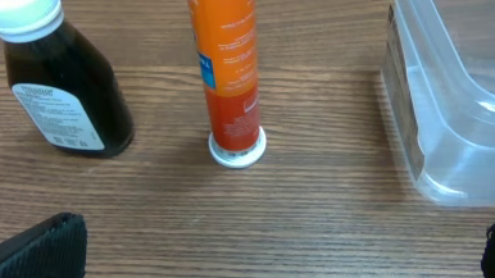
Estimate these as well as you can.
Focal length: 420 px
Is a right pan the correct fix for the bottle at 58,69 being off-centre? no
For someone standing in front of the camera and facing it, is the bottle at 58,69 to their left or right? right
